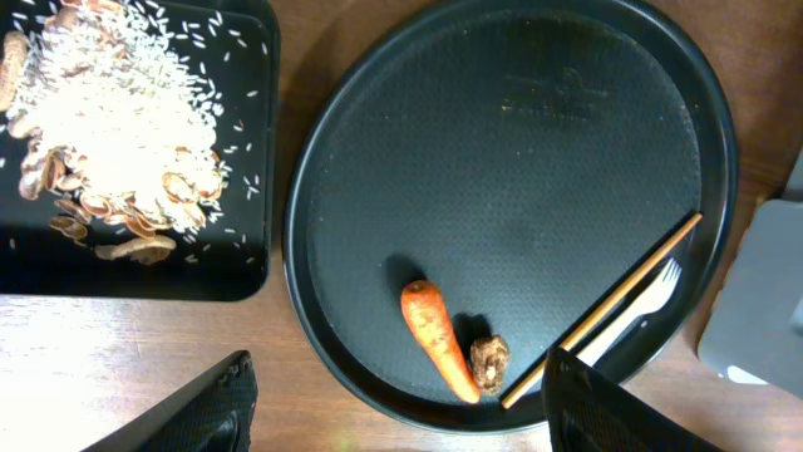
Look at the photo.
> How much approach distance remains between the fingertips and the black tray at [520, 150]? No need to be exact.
9 in
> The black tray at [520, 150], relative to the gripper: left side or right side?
Right
